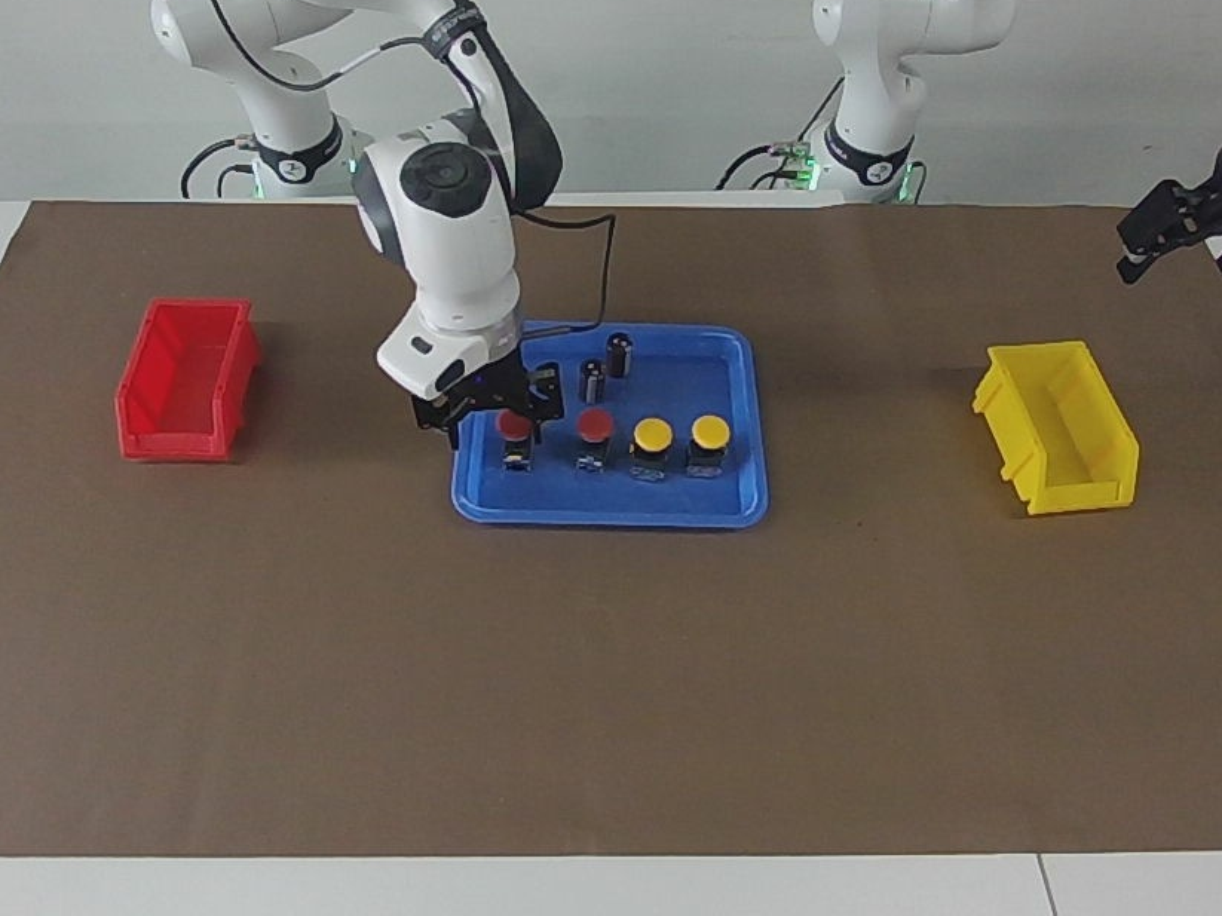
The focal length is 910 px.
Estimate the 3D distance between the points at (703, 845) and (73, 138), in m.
1.83
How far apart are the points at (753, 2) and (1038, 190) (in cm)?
88.8
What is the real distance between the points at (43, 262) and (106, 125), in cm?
82.5
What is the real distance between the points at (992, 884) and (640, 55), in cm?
148.3
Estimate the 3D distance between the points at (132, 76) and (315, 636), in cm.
135.6
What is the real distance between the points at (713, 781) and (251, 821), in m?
0.41
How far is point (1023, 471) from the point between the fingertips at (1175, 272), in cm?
28.0
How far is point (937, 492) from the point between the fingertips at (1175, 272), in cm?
32.5
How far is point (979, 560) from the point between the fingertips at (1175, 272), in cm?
33.9
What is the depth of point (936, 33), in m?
1.13
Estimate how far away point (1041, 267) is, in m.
1.19
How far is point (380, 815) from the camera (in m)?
0.80
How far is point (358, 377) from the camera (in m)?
1.07
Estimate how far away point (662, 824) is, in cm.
79.5
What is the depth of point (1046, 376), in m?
1.05
